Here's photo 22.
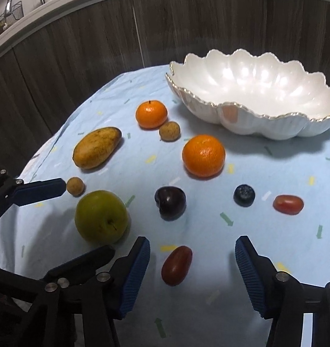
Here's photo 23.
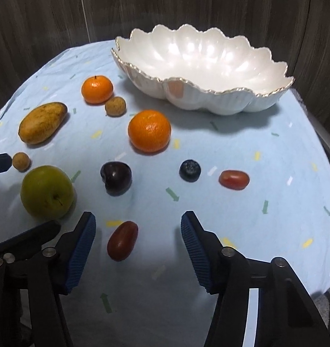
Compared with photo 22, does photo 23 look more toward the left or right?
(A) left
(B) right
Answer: (B) right
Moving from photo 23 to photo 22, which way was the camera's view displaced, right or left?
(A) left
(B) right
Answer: (A) left
